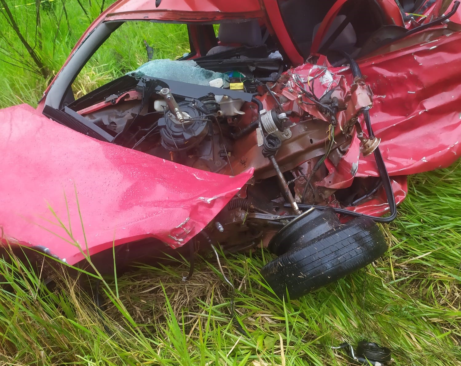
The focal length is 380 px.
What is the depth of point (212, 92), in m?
1.842
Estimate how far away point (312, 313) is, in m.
1.742
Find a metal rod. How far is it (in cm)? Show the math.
Location: (285, 186)
Edge pixels: (270, 155), (297, 214)
Apparent span = sqrt((297 - 270)^2 + (214 - 155)^2) = 65 px
Physical span: about 29.0 cm
Distance from the camera = focal length * physical span / apparent span = 380 * 29.0 / 65 = 169.5 cm
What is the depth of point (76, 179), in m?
1.542
